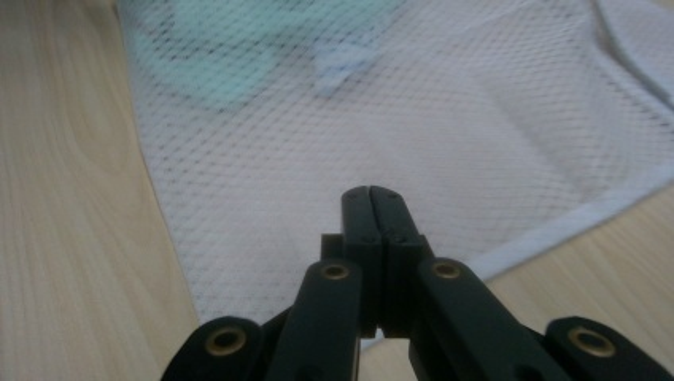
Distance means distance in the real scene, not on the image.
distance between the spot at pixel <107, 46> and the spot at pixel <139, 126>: 75mm.
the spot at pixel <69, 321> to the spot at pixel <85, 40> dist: 182mm.
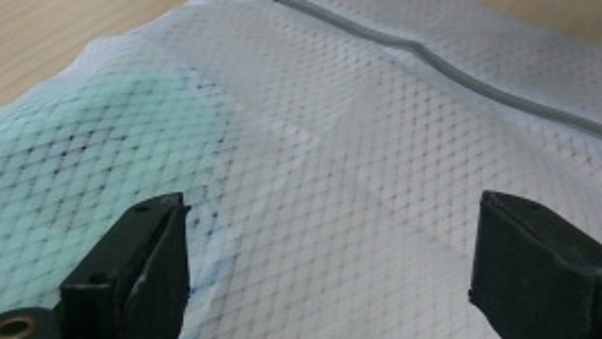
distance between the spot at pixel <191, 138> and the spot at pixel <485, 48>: 188mm.
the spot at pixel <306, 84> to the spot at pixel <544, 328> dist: 205mm.
